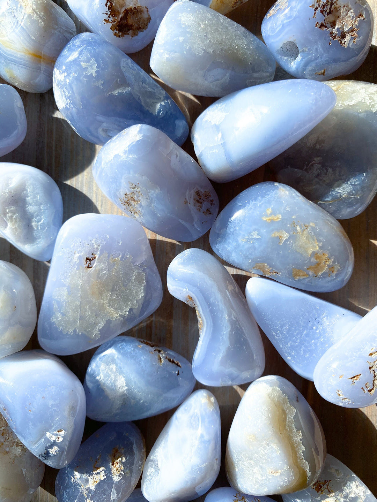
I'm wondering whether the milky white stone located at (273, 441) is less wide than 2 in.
yes
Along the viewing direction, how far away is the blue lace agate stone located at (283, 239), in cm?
about 11.9 cm
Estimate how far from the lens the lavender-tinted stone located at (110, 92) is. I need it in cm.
about 12.2 cm
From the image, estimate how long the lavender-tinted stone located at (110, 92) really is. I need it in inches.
about 1.3 in
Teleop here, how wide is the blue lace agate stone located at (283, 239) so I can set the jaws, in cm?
about 1.8 cm
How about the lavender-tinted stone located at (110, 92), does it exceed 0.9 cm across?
yes
